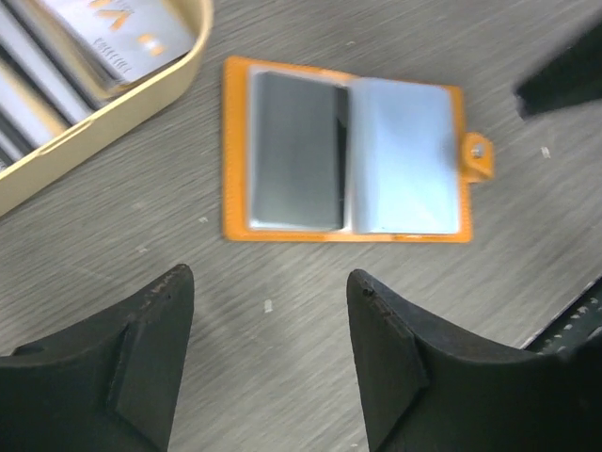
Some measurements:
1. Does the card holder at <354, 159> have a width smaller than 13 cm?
Yep
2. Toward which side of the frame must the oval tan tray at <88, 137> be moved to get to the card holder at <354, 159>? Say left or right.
right
